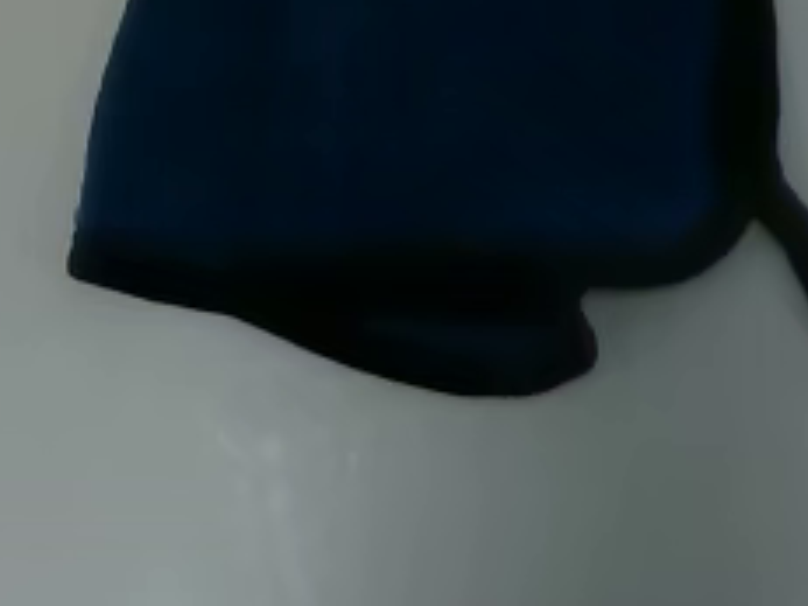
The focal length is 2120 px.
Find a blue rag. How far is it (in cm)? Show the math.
Pixel: (442, 64)
Opposite edges: (103, 92), (771, 27)
Size in pixels = sqrt((771 - 103)^2 + (92 - 27)^2) = 671 px
True size: about 13.5 cm
Depth = focal length * true size / size in pixels = 2120 * 13.5 / 671 = 42.7 cm
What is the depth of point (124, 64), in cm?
41.5
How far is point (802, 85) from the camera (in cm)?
43.5
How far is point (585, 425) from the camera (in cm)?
42.4
